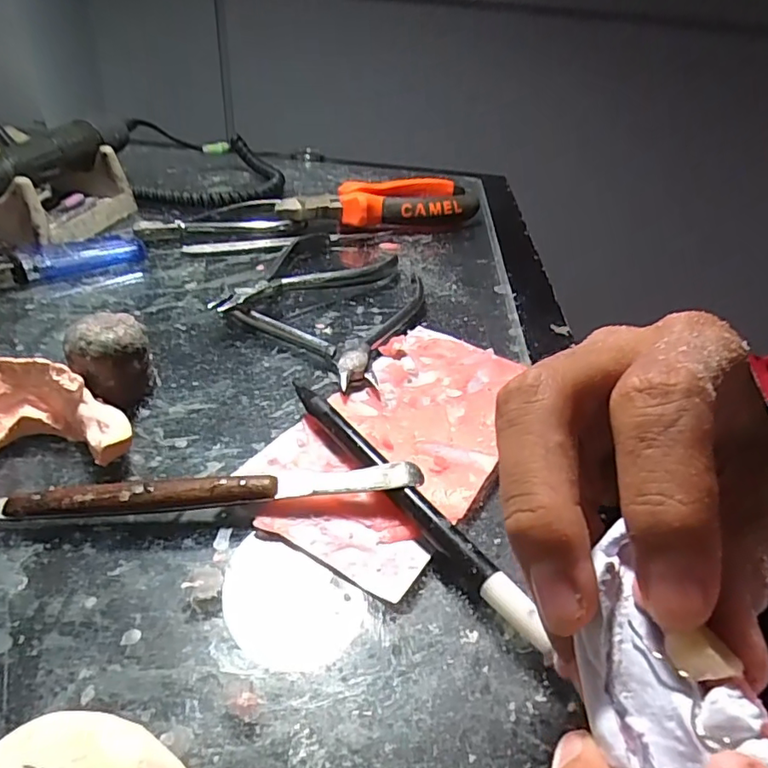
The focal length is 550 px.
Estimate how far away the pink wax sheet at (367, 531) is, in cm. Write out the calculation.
Endpoints: (490, 349), (317, 559)
Physical size ≈ 11.1 cm
Size in the image = √((490 − 317)² + (559 − 349)²) = 272 px
Distance = focal length × physical size ÷ size in the image = 550 × 11.1 ÷ 272 = 22.4 cm
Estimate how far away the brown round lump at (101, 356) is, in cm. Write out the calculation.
Endpoints: (124, 312), (124, 412)
Physical size ≈ 4.0 cm
Size in the image = 412 − 312 = 100 px
Distance = focal length × physical size ÷ size in the image = 550 × 4.0 ÷ 100 = 22.0 cm
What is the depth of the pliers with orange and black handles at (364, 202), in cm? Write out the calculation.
Endpoints: (274, 210), (477, 198)
Physical size ≈ 15.1 cm
Size in the image = √((477 − 274)² + (210 − 198)²) = 203 px
Distance = focal length × physical size ÷ size in the image = 550 × 15.1 ÷ 203 = 40.9 cm
